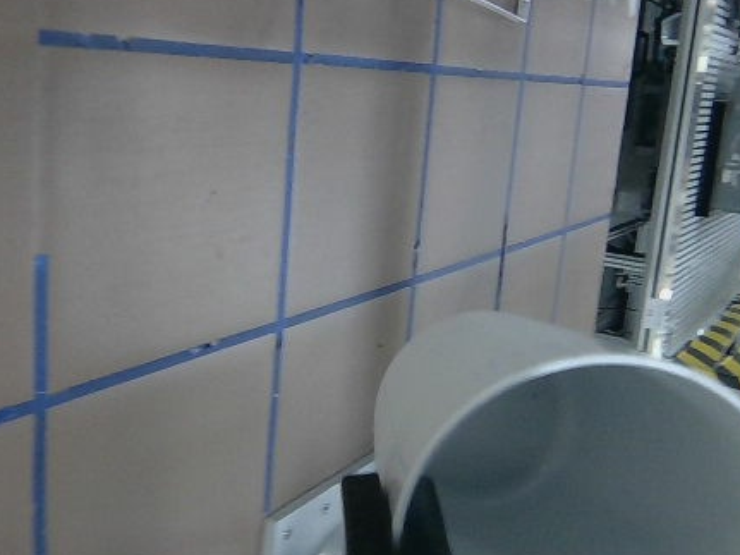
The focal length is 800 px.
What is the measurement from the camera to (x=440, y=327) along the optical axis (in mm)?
209

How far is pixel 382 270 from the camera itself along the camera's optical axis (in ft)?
2.960

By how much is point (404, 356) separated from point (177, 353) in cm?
49.9

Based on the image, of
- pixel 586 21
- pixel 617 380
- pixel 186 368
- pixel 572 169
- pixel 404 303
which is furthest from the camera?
pixel 572 169

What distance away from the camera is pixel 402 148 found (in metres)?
0.886

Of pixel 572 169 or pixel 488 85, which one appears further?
pixel 572 169

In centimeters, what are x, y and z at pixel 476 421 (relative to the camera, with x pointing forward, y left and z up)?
(22.0, -2.9, -3.9)

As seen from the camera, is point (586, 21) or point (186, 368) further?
point (586, 21)

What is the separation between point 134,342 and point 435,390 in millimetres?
512

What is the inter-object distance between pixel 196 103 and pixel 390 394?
1.638 feet

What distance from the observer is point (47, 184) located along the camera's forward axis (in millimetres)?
525

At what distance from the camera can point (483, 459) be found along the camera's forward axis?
221mm

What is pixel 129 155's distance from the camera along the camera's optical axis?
0.587m

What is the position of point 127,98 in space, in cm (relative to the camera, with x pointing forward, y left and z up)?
(57.4, 17.9, 13.2)

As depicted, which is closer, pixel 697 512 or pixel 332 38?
pixel 697 512

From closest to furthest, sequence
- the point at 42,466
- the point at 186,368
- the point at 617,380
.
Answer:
the point at 617,380, the point at 42,466, the point at 186,368

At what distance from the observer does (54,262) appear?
54.4 centimetres

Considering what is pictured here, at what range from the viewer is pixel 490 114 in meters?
1.028

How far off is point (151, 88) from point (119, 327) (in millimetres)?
186

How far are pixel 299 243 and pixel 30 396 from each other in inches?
11.86

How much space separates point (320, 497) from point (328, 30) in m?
0.496

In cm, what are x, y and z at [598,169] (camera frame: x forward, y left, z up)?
(140.9, -39.8, 19.0)

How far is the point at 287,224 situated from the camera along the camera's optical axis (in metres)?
0.771
